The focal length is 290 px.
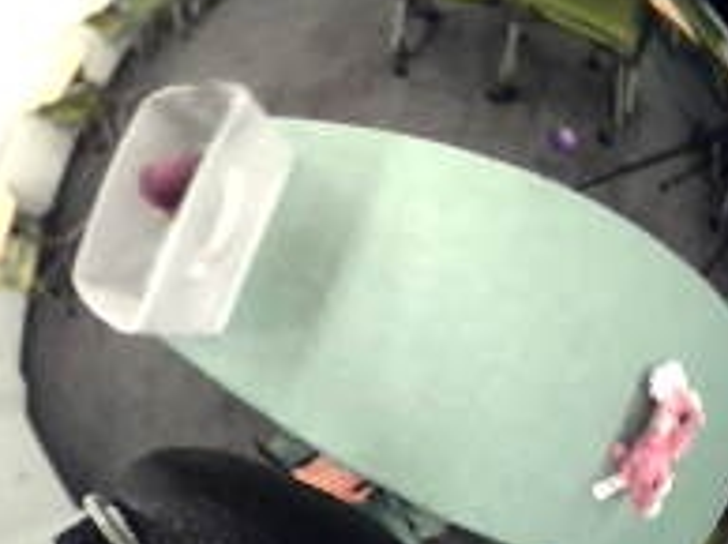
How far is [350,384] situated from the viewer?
370 millimetres

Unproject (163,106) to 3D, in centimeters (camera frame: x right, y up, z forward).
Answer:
(-27.0, 25.1, 31.6)

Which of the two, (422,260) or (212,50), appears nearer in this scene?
(422,260)

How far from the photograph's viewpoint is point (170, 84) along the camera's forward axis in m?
1.37

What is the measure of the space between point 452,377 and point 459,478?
0.467 ft

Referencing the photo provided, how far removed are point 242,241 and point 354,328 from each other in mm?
188

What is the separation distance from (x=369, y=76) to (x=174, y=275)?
4.409 ft

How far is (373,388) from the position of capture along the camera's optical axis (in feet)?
1.21

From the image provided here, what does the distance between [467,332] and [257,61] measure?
1.69m

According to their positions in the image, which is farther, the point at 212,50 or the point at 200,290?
the point at 212,50

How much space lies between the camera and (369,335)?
38.0 cm

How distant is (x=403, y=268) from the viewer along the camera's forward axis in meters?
0.39

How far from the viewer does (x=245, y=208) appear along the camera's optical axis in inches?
13.54

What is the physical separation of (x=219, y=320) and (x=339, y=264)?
18.4cm

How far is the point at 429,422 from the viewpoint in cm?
36.0

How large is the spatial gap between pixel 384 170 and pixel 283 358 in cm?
30.0

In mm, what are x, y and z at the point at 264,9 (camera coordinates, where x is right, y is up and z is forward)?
(-473, 1739, 1416)

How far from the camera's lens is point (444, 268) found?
1.285 feet

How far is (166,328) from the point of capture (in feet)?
0.89

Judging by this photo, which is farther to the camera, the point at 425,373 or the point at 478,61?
the point at 478,61

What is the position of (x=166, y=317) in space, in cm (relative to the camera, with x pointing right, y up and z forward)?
(-21.1, -5.2, 26.7)
